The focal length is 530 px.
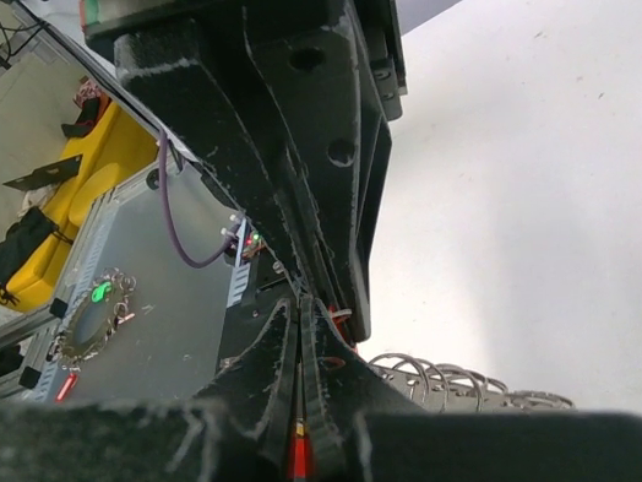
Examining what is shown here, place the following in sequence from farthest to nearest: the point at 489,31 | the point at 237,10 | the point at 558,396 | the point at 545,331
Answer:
1. the point at 489,31
2. the point at 545,331
3. the point at 558,396
4. the point at 237,10

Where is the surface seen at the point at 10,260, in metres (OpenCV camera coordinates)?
(-1.441, 0.091, 2.393)

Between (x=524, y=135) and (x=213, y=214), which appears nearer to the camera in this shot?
(x=524, y=135)

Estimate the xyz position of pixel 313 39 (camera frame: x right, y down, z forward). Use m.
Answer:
(-0.002, -0.043, 0.112)

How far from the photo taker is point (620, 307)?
0.351m

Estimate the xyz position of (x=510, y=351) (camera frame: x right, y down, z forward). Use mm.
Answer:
(134, 78, 377)

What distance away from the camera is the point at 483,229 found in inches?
17.93

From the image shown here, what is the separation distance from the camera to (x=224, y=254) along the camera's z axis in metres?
0.666

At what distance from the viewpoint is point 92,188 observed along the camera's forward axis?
2647 millimetres

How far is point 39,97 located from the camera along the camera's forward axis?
3.129 meters

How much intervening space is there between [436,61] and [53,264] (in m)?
2.206

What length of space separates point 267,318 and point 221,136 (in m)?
0.420

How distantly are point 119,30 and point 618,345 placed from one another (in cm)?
34.2

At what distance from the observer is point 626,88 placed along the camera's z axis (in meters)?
0.454

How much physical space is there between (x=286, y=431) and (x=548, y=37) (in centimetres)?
59.1

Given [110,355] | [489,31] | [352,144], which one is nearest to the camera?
[352,144]

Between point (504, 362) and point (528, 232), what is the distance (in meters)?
0.112

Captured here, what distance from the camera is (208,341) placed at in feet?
1.913

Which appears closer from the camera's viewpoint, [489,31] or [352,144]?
[352,144]

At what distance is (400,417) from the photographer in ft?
0.108

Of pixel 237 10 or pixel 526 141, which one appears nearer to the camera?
pixel 237 10

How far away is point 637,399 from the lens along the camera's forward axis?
31.4cm

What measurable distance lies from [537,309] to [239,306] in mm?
320
